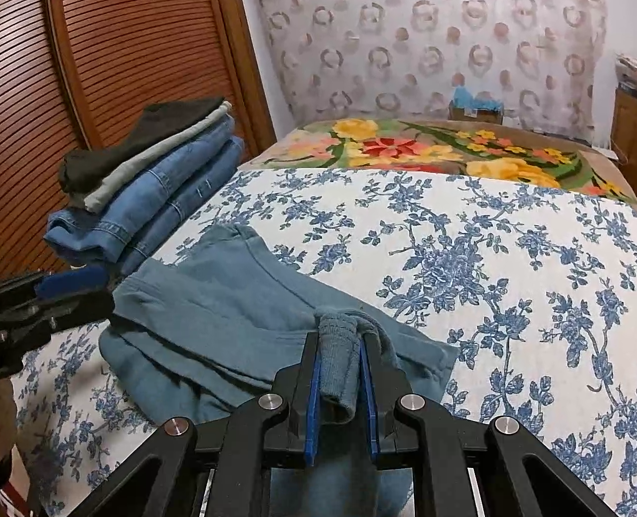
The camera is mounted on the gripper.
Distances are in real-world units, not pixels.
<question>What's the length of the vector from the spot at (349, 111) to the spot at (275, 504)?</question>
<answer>Around 2.11 m.</answer>
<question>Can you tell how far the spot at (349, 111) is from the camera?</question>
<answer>Around 1.90 m.</answer>
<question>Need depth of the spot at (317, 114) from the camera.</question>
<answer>Around 2.00 m.</answer>
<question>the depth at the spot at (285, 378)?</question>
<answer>Around 0.09 m.</answer>
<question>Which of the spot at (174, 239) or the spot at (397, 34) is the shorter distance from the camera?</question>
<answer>The spot at (174, 239).</answer>
